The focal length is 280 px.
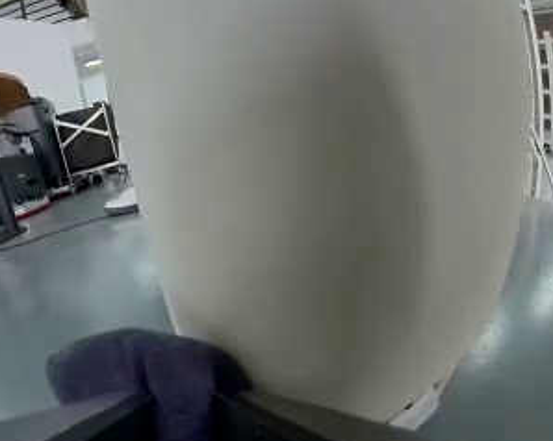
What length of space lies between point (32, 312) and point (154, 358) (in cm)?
48.3

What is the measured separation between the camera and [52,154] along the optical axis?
2.010 m

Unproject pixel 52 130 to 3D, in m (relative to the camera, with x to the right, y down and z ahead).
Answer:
(-2.002, -0.929, 2.014)

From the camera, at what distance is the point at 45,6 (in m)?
3.197

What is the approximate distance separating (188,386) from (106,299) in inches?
16.72

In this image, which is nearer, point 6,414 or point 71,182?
point 6,414

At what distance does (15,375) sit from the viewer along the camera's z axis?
0.714 feet

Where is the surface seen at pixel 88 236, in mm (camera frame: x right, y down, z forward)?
(-631, 43, 801)

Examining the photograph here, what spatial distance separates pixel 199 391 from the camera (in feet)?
0.296

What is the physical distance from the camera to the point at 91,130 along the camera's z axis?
2.127 m

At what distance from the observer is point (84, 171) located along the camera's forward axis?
86.35 inches

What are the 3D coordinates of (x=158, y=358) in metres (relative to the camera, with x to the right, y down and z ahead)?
(-0.043, 0.054, 0.093)

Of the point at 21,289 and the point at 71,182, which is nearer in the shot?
the point at 21,289

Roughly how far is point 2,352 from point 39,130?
102.27 inches

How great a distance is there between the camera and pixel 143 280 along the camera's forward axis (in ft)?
1.571

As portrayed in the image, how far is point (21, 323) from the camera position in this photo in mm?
324

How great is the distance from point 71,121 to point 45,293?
2367 mm

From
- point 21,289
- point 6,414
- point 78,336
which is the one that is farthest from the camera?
point 21,289

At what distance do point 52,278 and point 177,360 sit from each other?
0.625m

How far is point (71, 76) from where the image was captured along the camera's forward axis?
258.1cm

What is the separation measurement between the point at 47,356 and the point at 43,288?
0.908ft

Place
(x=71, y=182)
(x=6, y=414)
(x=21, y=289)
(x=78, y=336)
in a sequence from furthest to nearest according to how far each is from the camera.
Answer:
(x=71, y=182) > (x=21, y=289) > (x=78, y=336) > (x=6, y=414)
